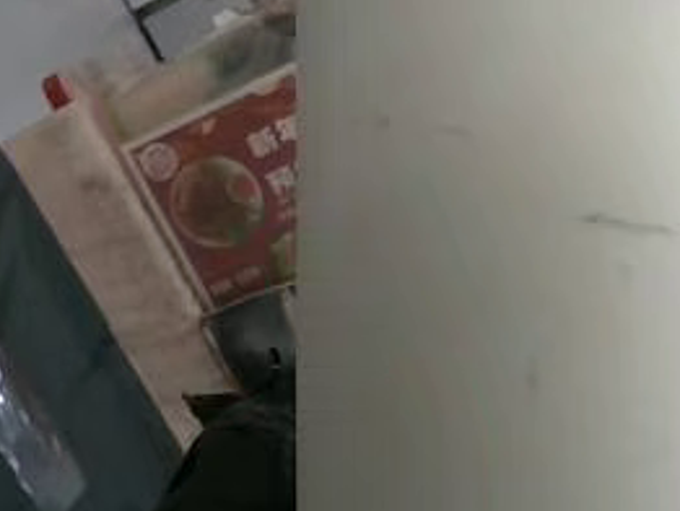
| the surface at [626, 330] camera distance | 2.3in |
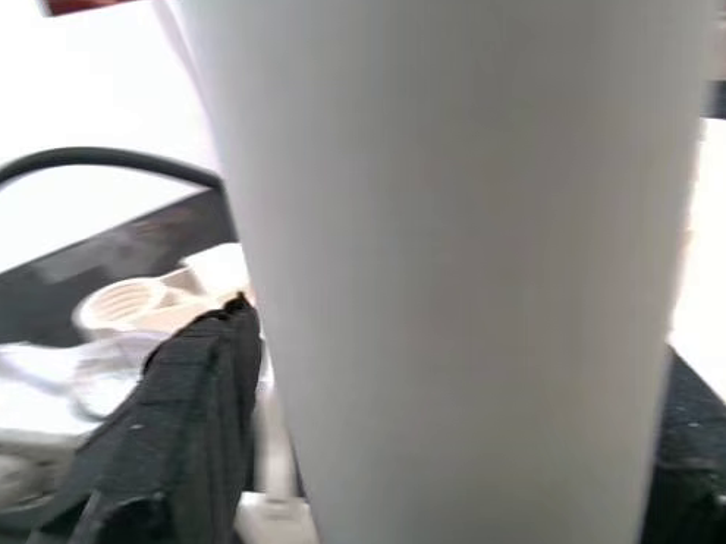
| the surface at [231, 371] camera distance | 3.2in |
